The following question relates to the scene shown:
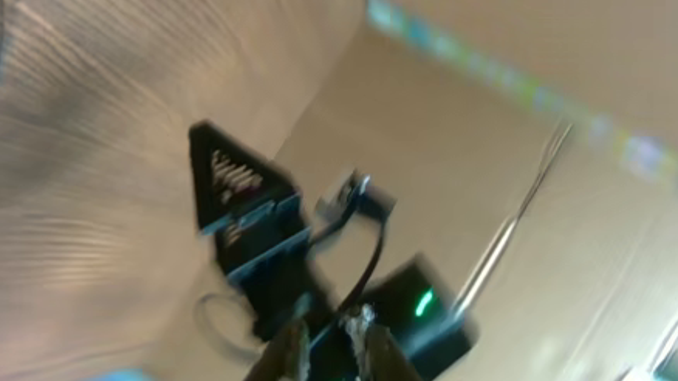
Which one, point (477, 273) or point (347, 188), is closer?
point (347, 188)

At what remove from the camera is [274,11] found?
2.235 feet

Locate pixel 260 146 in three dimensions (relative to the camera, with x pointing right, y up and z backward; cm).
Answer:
(-13.8, 7.8, -88.8)

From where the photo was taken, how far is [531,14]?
2.310 feet

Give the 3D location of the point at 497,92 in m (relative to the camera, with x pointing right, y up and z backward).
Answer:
(0.295, 0.183, -0.928)

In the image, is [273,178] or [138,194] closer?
[273,178]

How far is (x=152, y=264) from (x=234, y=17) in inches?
15.67

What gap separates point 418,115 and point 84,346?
0.67 meters

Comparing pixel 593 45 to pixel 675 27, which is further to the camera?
pixel 593 45

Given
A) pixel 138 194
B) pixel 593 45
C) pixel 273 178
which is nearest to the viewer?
pixel 273 178

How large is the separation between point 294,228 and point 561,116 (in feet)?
2.39

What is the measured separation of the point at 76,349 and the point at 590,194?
0.85 m

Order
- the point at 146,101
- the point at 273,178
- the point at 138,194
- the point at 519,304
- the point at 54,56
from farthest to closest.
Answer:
the point at 519,304 > the point at 138,194 > the point at 146,101 > the point at 54,56 > the point at 273,178

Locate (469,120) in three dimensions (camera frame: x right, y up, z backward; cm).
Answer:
(24.2, 13.1, -92.6)

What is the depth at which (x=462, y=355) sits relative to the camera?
0.33 m

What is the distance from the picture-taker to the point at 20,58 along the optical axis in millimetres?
395

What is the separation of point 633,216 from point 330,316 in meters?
0.72

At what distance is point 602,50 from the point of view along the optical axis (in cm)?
68.9

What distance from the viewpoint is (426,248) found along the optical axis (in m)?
0.90

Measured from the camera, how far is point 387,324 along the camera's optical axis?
327mm

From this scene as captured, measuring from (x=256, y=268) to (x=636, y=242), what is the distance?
2.463 feet

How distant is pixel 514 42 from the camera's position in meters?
0.80

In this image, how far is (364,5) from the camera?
3.097ft
